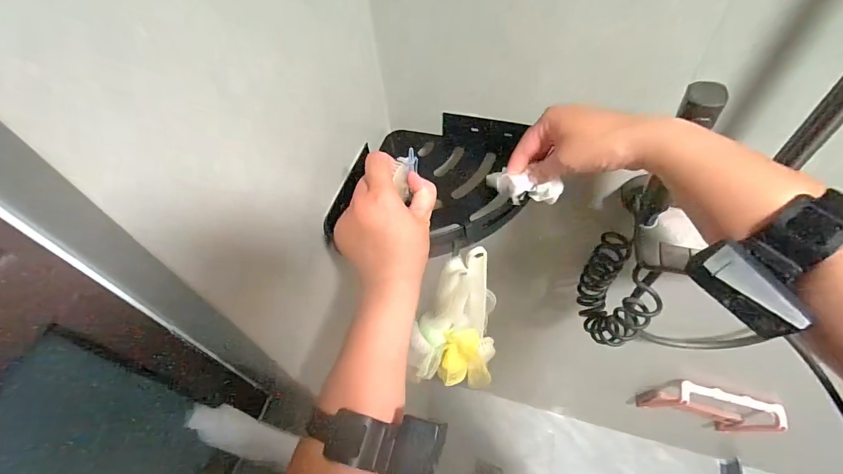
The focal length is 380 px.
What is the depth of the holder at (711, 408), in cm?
95.6
